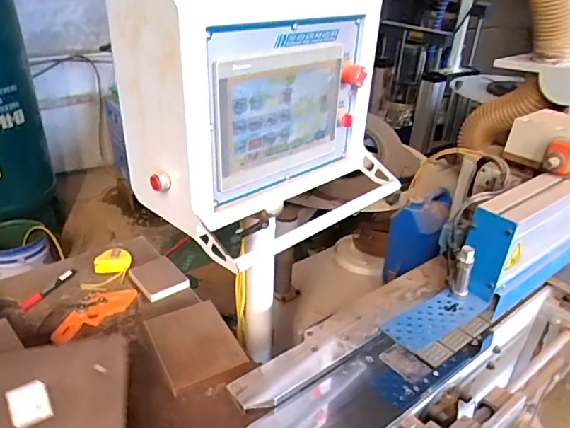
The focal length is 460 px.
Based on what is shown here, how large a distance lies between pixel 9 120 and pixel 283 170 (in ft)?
6.697

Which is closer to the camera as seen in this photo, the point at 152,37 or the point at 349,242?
the point at 152,37

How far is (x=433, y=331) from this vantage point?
0.803 m

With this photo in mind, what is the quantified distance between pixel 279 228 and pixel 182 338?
21.34 inches

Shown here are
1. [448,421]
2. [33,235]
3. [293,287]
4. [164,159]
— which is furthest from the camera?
[33,235]

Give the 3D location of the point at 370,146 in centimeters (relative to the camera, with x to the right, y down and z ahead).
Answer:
(28.2, -22.2, 153.4)

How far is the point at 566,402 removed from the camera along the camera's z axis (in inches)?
75.05

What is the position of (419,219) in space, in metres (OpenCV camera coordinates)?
(0.362, 0.016, 1.238)

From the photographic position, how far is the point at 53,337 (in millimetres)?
859

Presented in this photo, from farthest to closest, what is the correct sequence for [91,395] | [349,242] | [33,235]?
[33,235] → [349,242] → [91,395]

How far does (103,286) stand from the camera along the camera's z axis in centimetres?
99.3

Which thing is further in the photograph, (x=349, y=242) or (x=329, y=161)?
(x=349, y=242)

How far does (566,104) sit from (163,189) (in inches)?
47.34

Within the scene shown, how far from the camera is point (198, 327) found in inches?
34.35

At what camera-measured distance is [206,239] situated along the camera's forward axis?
2.241 ft

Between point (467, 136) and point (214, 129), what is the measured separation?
1129 millimetres

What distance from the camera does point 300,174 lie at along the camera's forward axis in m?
0.830

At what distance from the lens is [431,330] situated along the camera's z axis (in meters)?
0.808

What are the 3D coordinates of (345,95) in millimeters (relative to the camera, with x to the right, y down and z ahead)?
(111, -216, 851)

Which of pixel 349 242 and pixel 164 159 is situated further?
pixel 349 242

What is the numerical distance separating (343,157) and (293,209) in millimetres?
434

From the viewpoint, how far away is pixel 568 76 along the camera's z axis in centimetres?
135.4

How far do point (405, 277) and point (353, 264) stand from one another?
1.958ft
